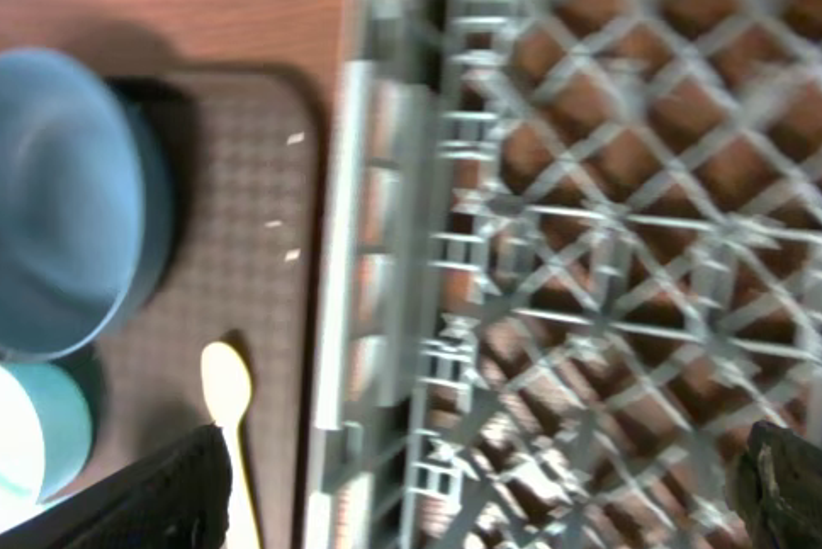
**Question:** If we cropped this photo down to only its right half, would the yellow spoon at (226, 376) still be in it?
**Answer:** No

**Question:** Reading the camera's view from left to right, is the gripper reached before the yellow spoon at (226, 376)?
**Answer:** No

